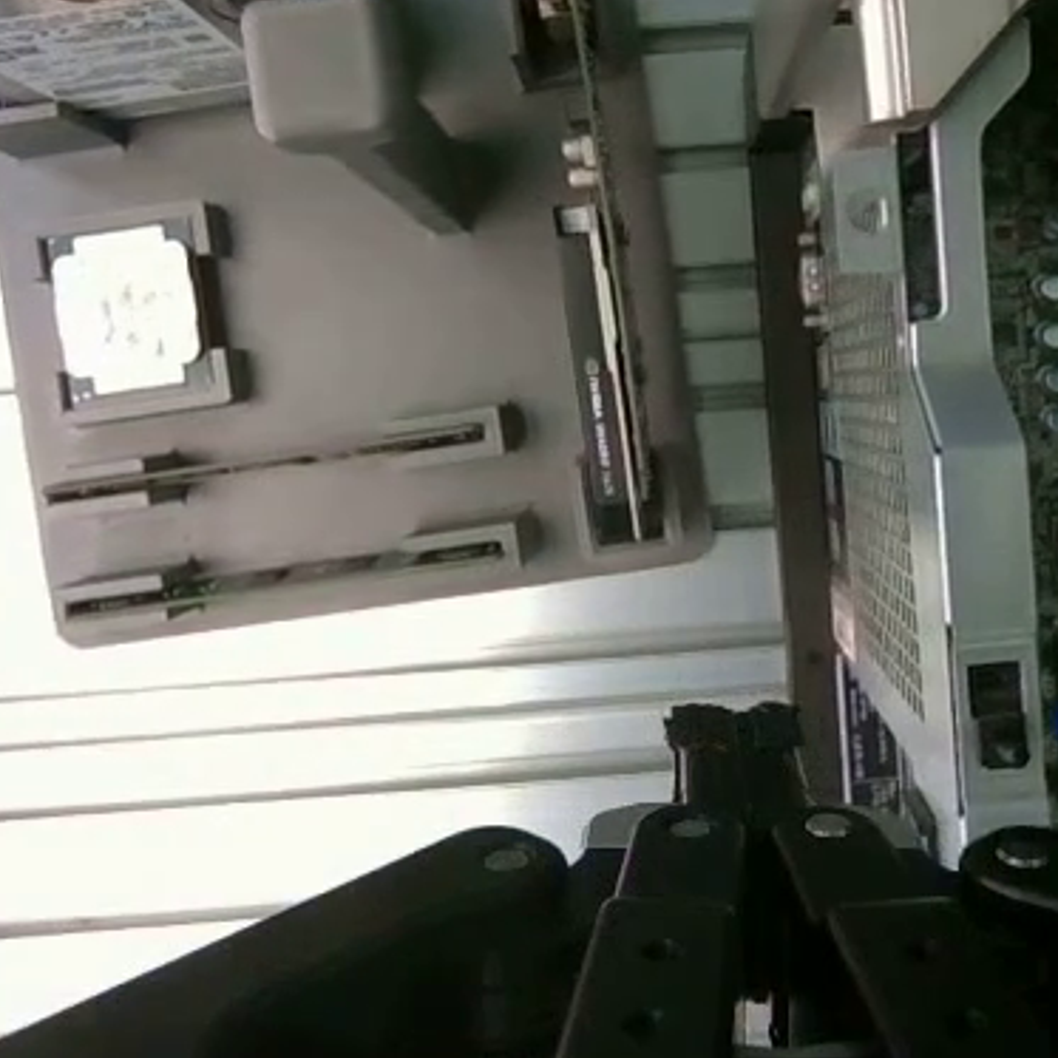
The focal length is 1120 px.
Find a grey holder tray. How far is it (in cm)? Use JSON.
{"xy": [375, 324], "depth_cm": 35.9}
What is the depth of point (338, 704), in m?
0.370
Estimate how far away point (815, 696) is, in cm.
35.5
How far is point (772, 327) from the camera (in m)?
0.355
